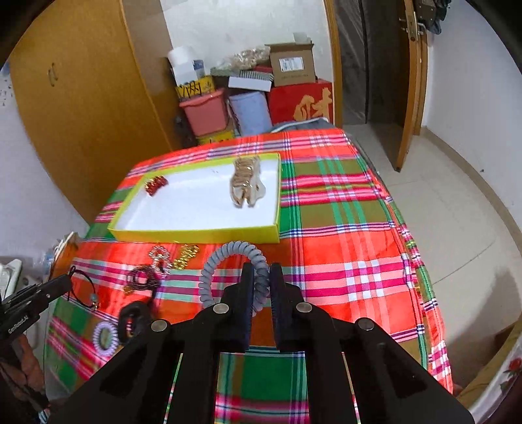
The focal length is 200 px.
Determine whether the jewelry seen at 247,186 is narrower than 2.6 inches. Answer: Yes.
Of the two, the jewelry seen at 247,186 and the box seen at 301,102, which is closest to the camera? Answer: The jewelry.
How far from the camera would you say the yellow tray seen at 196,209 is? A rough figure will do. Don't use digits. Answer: Twelve inches.
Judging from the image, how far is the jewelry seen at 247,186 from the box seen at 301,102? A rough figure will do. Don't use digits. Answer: Forty inches.
